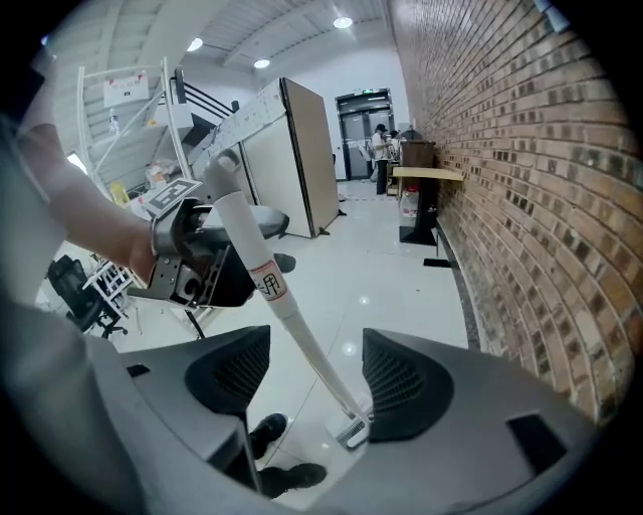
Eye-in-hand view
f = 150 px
- camera range to the spot at pixel (235, 345): 6 cm
- lens-to-spot at pixel (406, 241) distance: 145 cm
- the spot at pixel (345, 147) distance from viewpoint: 464 cm
- the spot at pixel (394, 208) or the spot at pixel (351, 328) in front: the spot at pixel (351, 328)
- the spot at pixel (247, 316) z-depth: 102 cm
- camera-to-spot at pixel (262, 177) distance: 172 cm
